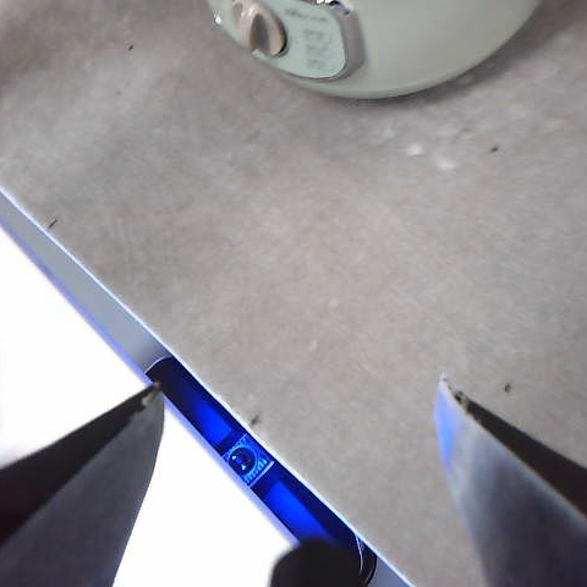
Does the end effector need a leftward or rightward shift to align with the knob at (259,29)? left
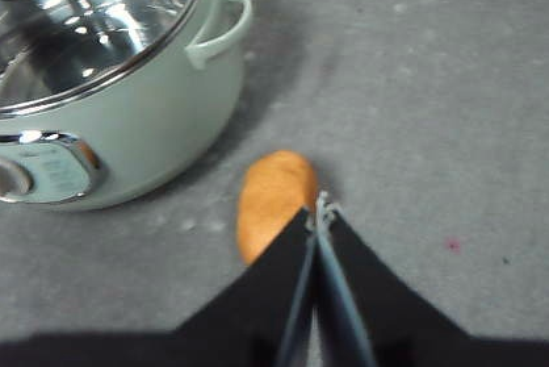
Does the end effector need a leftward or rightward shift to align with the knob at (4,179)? left
